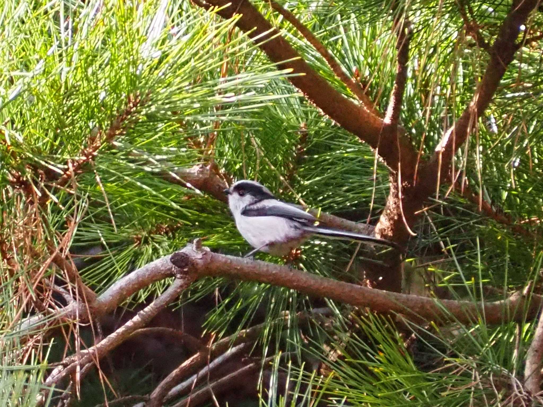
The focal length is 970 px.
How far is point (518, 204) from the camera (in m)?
0.741
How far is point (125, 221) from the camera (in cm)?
80.8
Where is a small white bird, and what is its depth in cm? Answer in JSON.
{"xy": [278, 222], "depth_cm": 85.0}
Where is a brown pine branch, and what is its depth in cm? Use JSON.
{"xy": [105, 297], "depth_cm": 64.2}
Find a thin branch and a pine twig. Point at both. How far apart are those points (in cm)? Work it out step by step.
Thin branch: pixel (218, 184), depth ~ 76.0 cm
Pine twig: pixel (401, 71), depth ~ 64.3 cm
Difference across the image ~ 14.7 cm
Depth difference = 76.0 - 64.3 = 11.7 cm
Distance = sqrt(difference across the image**2 + depth difference**2) = sqrt(14.7**2 + 11.7**2) = 18.8 cm
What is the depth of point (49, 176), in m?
0.579
